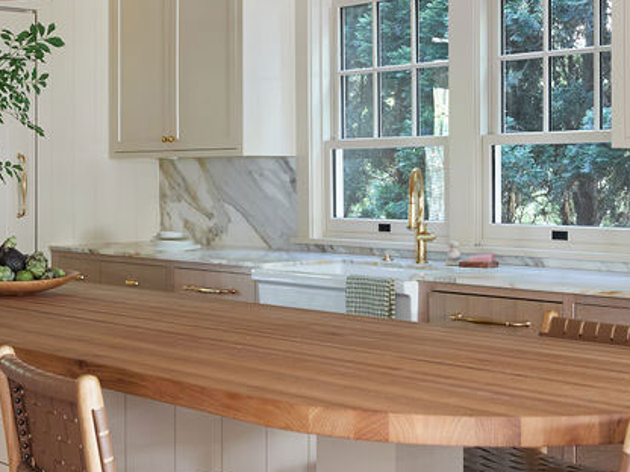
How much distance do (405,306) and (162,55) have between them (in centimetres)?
238

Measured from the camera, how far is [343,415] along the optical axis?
182cm

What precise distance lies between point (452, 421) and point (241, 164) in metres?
4.40

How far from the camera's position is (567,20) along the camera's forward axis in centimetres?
467

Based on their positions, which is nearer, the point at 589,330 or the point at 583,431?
the point at 583,431

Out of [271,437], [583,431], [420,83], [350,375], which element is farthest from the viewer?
[420,83]

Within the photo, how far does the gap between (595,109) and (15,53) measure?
2923mm

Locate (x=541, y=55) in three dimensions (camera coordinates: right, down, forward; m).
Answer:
(0.85, -0.68, 4.75)

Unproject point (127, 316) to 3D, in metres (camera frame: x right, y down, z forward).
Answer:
(-0.46, 0.20, 3.09)

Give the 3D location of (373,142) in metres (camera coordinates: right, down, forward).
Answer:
(0.25, -0.40, 5.41)

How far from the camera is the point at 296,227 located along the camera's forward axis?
5.79m

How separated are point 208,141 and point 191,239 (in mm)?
709

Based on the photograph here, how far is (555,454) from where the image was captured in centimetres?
387

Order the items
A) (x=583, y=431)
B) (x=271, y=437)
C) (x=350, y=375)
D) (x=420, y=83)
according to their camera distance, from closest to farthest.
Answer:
(x=583, y=431) → (x=350, y=375) → (x=271, y=437) → (x=420, y=83)

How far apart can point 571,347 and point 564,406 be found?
701mm

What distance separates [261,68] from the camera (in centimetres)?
563

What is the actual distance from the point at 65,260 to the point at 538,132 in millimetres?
2559

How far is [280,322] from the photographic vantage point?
2.95 m

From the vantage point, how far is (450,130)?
16.6 ft

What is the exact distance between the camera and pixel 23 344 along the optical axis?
2.54 metres

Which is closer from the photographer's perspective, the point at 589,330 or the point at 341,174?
the point at 589,330

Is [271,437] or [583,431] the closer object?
[583,431]

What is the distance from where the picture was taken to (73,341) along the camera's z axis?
8.55 ft
